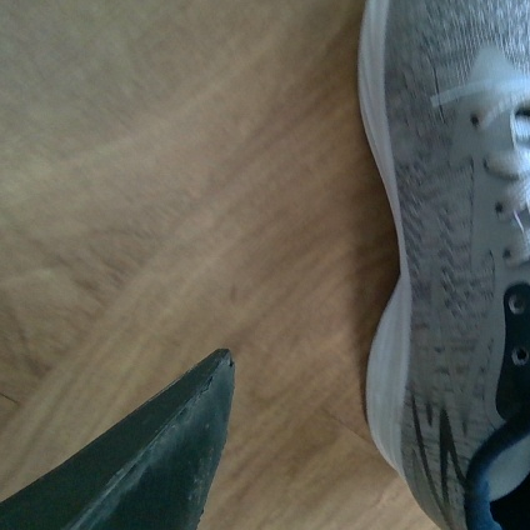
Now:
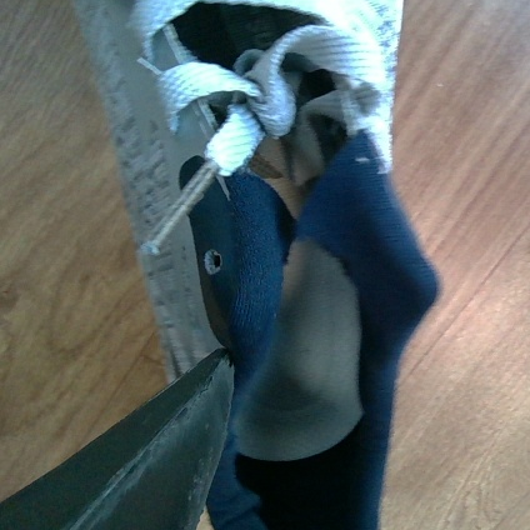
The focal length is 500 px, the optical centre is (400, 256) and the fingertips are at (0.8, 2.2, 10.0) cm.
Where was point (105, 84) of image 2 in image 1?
[444, 216]
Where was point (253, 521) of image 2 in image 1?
out of view
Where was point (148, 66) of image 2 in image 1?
[517, 221]
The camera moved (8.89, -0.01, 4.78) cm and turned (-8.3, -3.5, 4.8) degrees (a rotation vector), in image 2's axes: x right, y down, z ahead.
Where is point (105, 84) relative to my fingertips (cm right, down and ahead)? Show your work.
Match in image 1: (444, 216)
Lens distortion: small
With the camera's turn undone = (444, 216) rotated by (8.3, 3.5, -4.8) degrees = (470, 136)
Disparity in x = 470 - 105 = 365 px
Pixels from centre = 470 - 400 = 70 px
Depth = (focal length × move right - pixels from centre × move ahead) / disparity = (500 × 8.89 - 70 × 4.78) / 365 = (4445 - 334.6) / 365 = 4110.4 / 365 = 11.3 cm
Right of the camera = (x - centre x) × depth / focal length = (105 - 400) × 11.3 / 500 = -6.7 cm
Down from the camera = (y - centre y) × depth / focal length = (84 - 256) × 11.3 / 500 = -3.9 cm
Offset = (right, down, depth) - fingertips = (-6.7, -3.9, 11.3) - (0.8, 2.2, 10.0) = (-7.5, -6.1, 1.3) cm
Between the fingers? no
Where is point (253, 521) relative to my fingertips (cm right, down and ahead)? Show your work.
Match in image 1: out of view, so can't triangulate
Estimated depth ≈ 12.8 cm
Right of the camera = (x - centre x) × depth / focal length = (253 - 400) × 12.8 / 500 = -3.8 cm
Down from the camera = (y - centre y) × depth / focal length = (521 - 256) × 12.8 / 500 = 6.8 cm
Offset = (right, down, depth) - fingertips = (-3.8, 6.8, 12.8) - (0.8, 2.2, 10.0) = (-4.6, 4.6, 2.8) cm
Between the fingers? no
